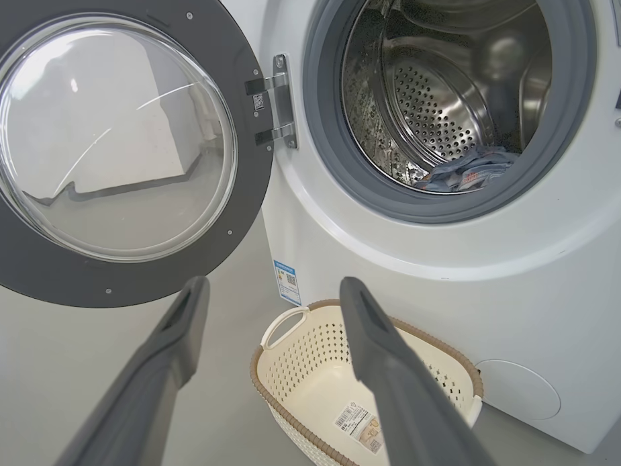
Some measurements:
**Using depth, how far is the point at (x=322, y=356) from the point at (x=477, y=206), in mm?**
356 millimetres

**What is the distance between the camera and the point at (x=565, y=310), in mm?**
380 millimetres

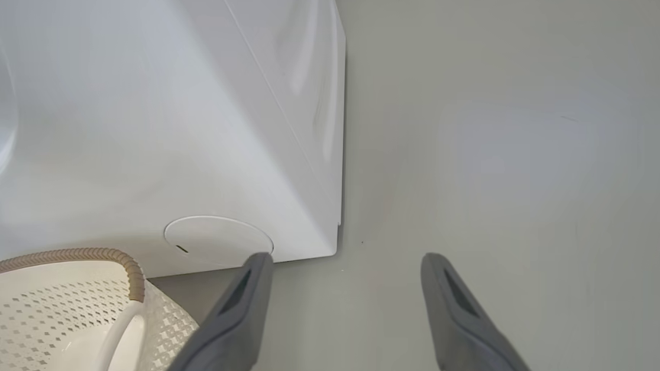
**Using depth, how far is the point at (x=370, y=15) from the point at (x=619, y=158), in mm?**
476 millimetres

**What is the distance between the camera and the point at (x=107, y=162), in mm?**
270 millimetres

